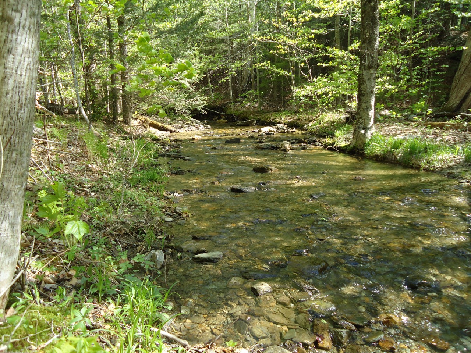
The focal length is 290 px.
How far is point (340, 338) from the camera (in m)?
2.70
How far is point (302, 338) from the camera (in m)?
2.68
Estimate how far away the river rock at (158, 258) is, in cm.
378.4
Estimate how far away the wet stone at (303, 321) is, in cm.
289.1
